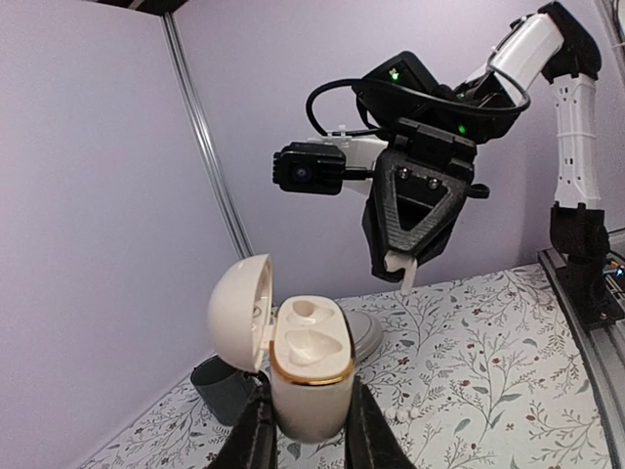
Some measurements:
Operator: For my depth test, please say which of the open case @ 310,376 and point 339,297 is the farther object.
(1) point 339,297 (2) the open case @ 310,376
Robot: (1) point 339,297
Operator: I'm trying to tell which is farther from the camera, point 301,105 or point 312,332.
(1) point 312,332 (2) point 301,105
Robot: (2) point 301,105
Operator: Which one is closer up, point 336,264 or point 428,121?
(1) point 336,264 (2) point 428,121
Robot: (2) point 428,121
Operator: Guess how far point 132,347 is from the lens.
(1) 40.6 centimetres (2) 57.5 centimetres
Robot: (2) 57.5 centimetres
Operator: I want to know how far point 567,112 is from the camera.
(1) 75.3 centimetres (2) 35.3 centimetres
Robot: (2) 35.3 centimetres
